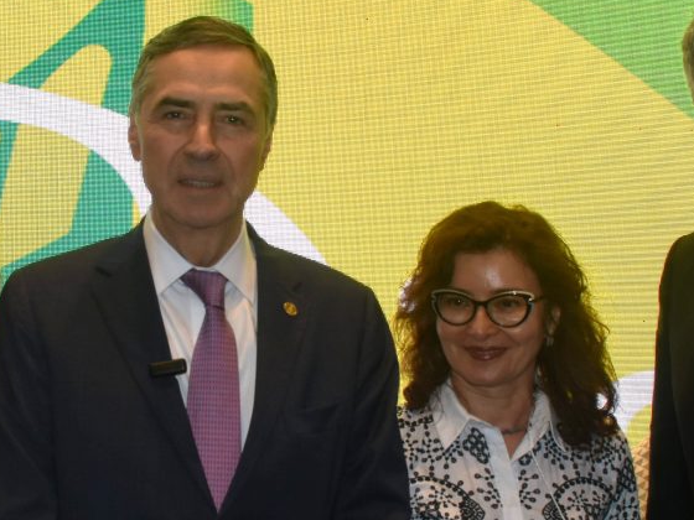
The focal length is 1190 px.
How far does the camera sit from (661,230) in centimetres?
370

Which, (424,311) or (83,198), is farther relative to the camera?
(83,198)

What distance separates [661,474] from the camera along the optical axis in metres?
2.30

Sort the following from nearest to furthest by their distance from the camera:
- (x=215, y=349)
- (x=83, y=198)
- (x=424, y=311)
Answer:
(x=215, y=349) → (x=424, y=311) → (x=83, y=198)

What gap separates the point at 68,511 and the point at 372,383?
56 cm

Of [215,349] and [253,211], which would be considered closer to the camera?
[215,349]

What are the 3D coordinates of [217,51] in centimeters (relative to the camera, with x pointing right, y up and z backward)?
(-23, 36, -205)

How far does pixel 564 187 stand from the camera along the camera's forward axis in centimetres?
367

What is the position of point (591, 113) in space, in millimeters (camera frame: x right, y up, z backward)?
(741, 446, -3691)

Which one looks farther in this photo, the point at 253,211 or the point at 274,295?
the point at 253,211

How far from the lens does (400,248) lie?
141 inches

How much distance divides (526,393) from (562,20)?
1714 millimetres

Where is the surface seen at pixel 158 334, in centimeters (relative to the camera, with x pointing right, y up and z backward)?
(-31, -12, -195)

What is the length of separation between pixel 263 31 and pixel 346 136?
0.40 meters

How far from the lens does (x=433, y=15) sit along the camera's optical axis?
364 centimetres

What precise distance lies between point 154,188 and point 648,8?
2.21 m

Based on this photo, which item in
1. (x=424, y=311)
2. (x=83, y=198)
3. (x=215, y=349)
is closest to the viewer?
(x=215, y=349)

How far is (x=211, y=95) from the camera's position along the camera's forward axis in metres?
2.02

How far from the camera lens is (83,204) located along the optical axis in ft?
11.4

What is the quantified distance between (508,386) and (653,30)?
71.6 inches

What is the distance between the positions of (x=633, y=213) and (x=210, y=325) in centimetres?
203

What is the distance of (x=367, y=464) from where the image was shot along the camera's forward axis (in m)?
2.03

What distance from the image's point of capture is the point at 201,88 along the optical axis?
2.02m
